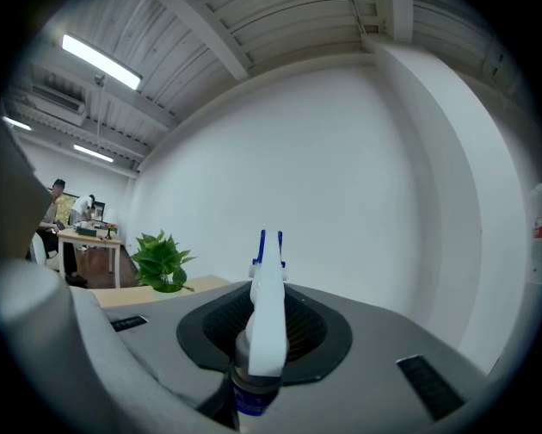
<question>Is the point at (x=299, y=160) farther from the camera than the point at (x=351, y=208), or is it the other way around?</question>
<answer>the point at (x=299, y=160)</answer>
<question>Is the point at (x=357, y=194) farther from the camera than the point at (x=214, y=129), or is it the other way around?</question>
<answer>the point at (x=214, y=129)</answer>
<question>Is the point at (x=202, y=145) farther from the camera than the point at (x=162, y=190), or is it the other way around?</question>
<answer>the point at (x=162, y=190)</answer>
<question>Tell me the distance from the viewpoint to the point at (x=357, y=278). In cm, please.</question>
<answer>about 53.5cm</answer>
